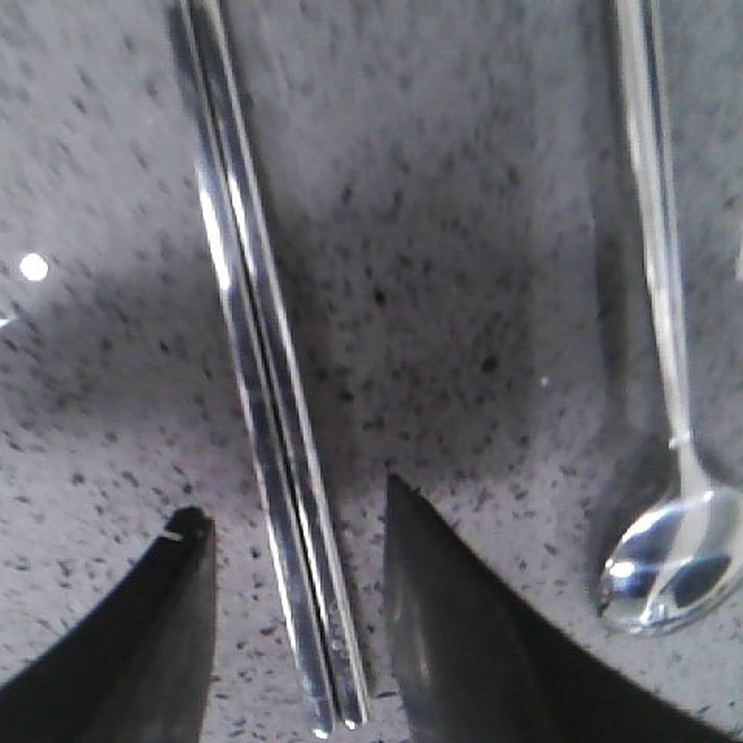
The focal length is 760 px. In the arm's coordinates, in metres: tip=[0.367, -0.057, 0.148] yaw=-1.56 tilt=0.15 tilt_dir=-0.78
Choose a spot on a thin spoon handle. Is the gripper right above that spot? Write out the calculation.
Thin spoon handle: pixel (641, 34)
Spot straight below the gripper: (287, 469)
Offset right in the image ≈ 0.068 m
Offset up in the image ≈ 0.079 m
Image right, in the arm's axes = (cos(yaw), sin(yaw)) = (cos(-1.56), sin(-1.56)) = (0.011, -1.000)
Image up, in the arm's axes = (-sin(yaw), cos(yaw)) = (1.000, 0.011)
Move = offset right * image right + offset up * image up = 0.068 * (0.011, -1.000) + 0.079 * (1.000, 0.011) = (0.080, -0.067) m
New position = tip + move = (0.367, -0.057) + (0.080, -0.067) = (0.447, -0.124) m
Distance to move = sqrt(0.080^2 + (-0.067)^2) = 0.104 m
Lined up (within 0.02 m)? 0.104 >= 0.02, so no
